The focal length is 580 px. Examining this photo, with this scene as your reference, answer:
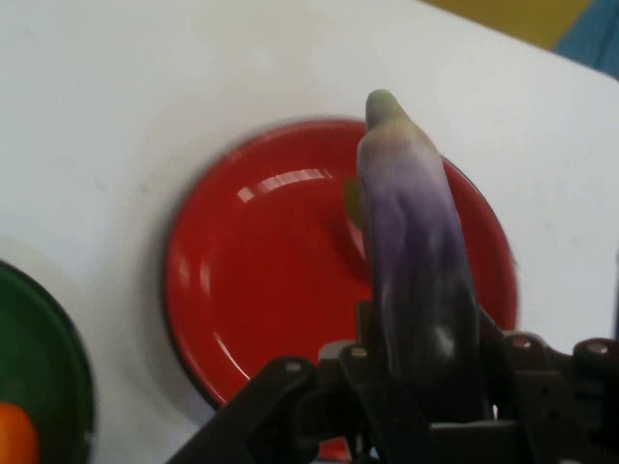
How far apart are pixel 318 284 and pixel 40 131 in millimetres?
227

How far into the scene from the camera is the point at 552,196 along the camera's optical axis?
49.2cm

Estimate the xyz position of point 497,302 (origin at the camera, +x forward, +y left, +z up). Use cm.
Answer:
(42.2, -13.4, -5.1)

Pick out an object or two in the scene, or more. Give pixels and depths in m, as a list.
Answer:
- orange fruit (15, 435): 0.309 m
- eggplant (417, 262): 0.148 m
- red plate (262, 289): 0.404 m
- green plate (39, 378): 0.345 m

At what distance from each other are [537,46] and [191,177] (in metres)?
0.36

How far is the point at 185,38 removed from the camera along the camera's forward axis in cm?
47.5

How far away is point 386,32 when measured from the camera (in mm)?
524

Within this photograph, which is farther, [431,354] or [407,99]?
[407,99]

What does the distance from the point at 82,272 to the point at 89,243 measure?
0.069 ft

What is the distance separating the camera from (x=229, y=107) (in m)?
0.46

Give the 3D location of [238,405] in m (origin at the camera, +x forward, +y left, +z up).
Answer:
(0.118, 0.014, -0.035)

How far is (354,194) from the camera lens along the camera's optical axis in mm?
448

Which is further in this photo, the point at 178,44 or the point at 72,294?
the point at 178,44

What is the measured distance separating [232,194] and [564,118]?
0.31m

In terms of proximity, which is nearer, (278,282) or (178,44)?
(278,282)

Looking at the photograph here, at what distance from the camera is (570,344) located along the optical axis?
44.4cm

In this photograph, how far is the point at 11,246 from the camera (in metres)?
0.39

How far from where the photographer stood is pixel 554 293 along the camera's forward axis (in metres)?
0.46
